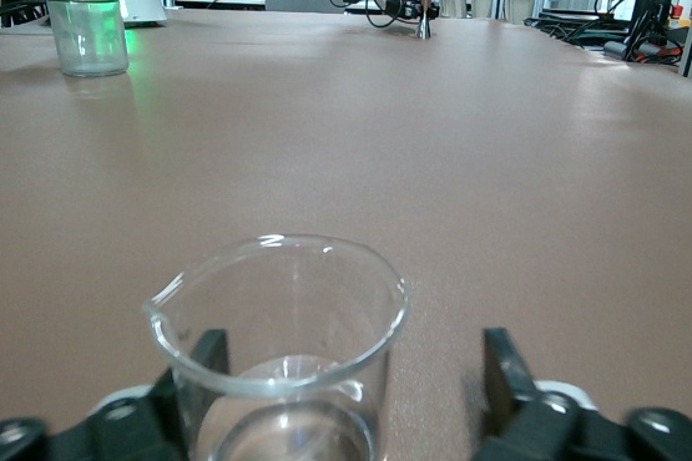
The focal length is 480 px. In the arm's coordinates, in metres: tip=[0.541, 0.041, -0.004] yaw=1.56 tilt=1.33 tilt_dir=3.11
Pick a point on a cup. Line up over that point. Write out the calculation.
Cup: pixel (308, 308)
Going straight down, the gripper lands at: (355, 352)
Gap right in the picture ≈ -0.018 m
Gap up in the picture ≈ 0.013 m
Picture right, in the arm's axes = (cos(yaw), sin(yaw)) = (cos(1.56), sin(1.56)) = (0.011, 1.000)
Picture up, in the arm's axes = (-sin(yaw), cos(yaw)) = (-1.000, 0.011)
Move = gap right · picture right + gap up · picture up = -0.018 · (0.011, 1.000) + 0.013 · (-1.000, 0.011) = (-0.013, -0.018) m
Target = tip + move = (0.541, 0.041) + (-0.013, -0.018) = (0.528, 0.023) m
Length of the move = √((-0.013)² + (-0.018)²) = 0.022 m
Lined up before the move (within 0.02 m)? 0.022 ≥ 0.02, so no
